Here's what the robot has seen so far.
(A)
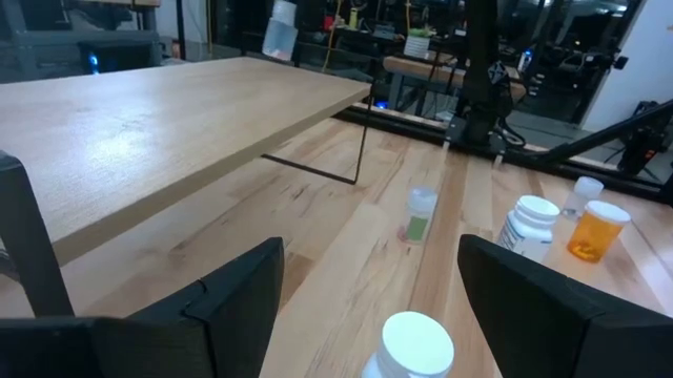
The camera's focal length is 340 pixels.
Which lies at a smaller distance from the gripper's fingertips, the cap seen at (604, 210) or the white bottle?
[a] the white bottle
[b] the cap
a
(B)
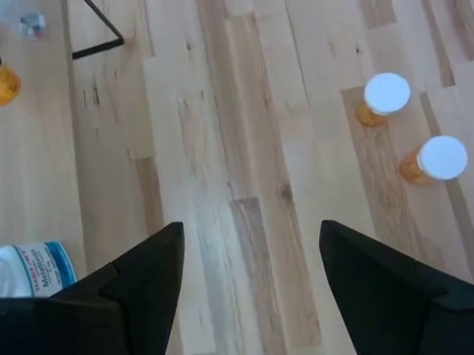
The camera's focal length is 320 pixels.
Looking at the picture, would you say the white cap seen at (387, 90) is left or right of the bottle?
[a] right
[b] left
a
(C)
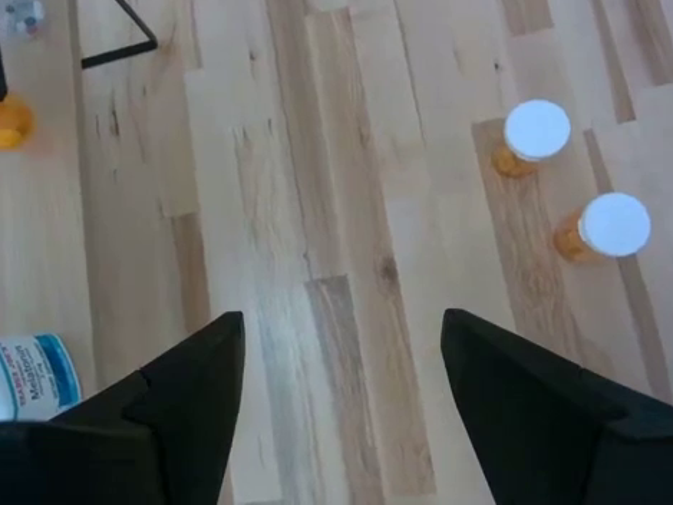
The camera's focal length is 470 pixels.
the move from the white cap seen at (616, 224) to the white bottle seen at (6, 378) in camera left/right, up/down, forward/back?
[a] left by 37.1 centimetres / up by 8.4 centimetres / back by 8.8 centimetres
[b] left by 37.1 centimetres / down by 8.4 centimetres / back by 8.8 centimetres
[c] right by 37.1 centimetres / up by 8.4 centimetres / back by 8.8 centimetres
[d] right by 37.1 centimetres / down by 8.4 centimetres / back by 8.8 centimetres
b
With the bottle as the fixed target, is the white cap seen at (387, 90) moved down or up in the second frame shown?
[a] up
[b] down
b
